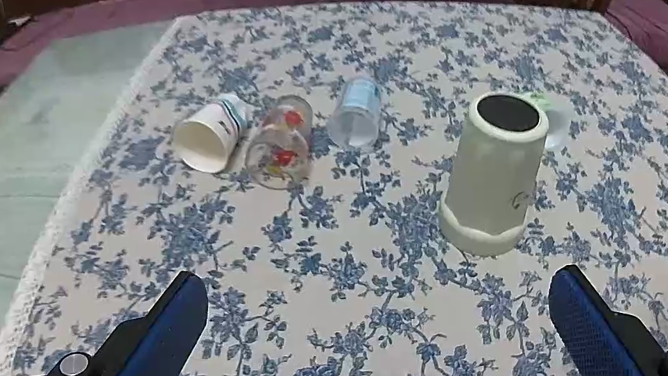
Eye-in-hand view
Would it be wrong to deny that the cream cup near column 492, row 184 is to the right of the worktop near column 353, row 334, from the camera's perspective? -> yes
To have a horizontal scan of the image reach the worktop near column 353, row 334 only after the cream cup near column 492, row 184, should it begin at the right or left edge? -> right
